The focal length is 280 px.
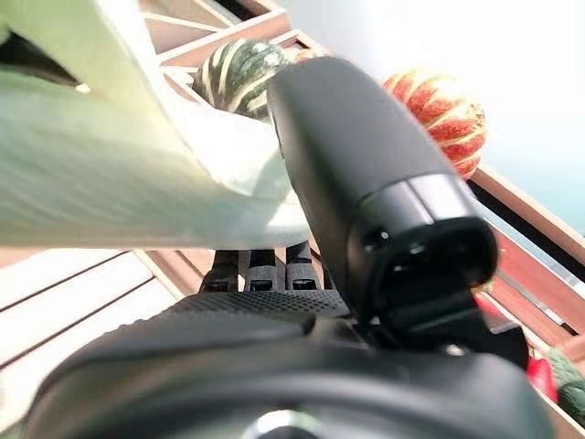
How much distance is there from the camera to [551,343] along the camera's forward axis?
444mm

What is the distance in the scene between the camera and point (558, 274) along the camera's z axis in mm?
426

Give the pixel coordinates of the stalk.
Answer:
(137,174)
